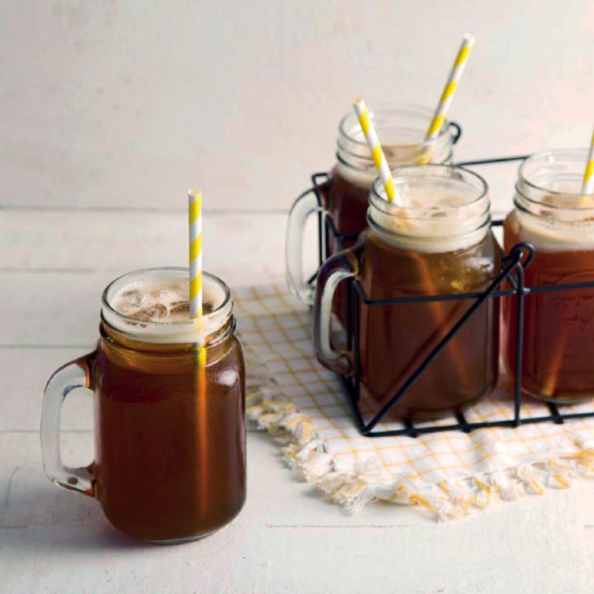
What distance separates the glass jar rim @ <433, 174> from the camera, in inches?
41.7 inches

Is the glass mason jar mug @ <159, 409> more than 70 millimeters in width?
Yes

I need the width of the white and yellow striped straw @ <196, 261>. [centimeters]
0.5 centimeters

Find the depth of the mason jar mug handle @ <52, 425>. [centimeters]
94.0 centimeters

